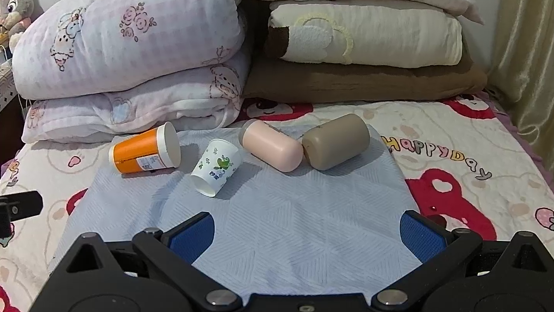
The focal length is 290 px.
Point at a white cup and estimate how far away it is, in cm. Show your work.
Position in the image: (221, 158)
Opposite edges: (197, 190), (232, 143)
Apparent size = √((232 − 197)² + (190 − 143)²) = 59 px
Real size ≈ 9.8 cm
Distance from the camera = focal length × real size ÷ apparent size = 290 × 9.8 ÷ 59 = 48.2 cm
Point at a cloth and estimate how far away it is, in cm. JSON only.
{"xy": [305, 230], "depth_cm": 41.0}
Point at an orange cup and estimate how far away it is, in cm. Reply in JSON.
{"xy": [152, 149], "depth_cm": 45.8}
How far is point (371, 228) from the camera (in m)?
0.41
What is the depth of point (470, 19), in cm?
63.8
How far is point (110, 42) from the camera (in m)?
0.45
